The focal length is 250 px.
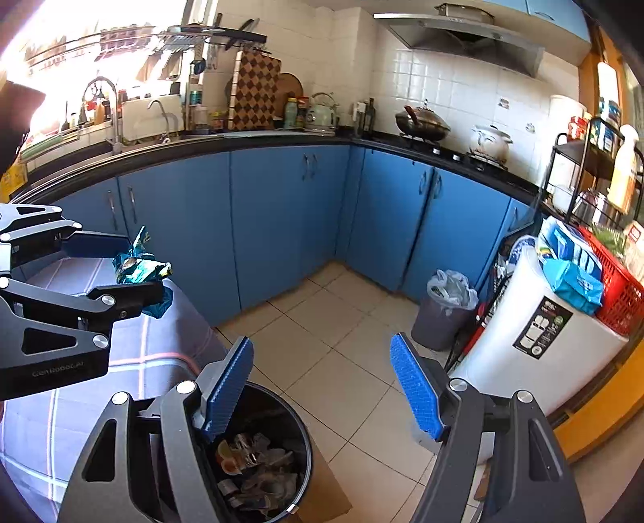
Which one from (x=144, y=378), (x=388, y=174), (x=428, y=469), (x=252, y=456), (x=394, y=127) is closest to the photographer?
(x=144, y=378)

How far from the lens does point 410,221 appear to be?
113.5 cm

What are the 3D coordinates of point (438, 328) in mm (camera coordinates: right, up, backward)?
(515, -246, -989)

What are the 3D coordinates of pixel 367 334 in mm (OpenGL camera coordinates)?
(214, -287, -1130)

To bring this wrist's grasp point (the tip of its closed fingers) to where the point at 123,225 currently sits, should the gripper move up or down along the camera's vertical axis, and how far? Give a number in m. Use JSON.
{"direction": "up", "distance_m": 0.170}

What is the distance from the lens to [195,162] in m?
0.620

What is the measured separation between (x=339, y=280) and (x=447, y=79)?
150.9 cm

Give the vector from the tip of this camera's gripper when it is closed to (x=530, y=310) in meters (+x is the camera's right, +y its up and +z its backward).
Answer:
(0.399, -0.035, -0.217)

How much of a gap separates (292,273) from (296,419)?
3.325 feet

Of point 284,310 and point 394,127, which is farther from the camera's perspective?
point 394,127

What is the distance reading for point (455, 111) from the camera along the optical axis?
114.8 cm

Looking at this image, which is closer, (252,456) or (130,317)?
(130,317)

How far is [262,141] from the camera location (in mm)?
775

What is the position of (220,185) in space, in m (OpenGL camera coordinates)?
(-0.333, 0.290, -0.732)

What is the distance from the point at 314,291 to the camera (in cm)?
133.9

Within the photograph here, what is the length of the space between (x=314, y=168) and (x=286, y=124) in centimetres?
61.9

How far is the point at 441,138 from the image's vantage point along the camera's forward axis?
112.7 cm

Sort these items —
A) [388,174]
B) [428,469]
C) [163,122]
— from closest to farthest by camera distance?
1. [428,469]
2. [163,122]
3. [388,174]

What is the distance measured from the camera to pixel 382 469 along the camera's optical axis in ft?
1.989

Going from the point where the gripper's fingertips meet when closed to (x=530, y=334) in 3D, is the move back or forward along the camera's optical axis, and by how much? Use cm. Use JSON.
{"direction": "forward", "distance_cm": 22.1}

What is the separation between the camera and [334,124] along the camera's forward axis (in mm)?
1315

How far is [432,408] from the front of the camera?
0.233ft

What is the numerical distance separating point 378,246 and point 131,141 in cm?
133.6

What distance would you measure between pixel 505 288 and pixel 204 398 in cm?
73.9

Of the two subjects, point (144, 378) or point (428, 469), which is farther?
point (428, 469)

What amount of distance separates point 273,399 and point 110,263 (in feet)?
1.371

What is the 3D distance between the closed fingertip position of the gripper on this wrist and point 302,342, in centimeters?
96.0
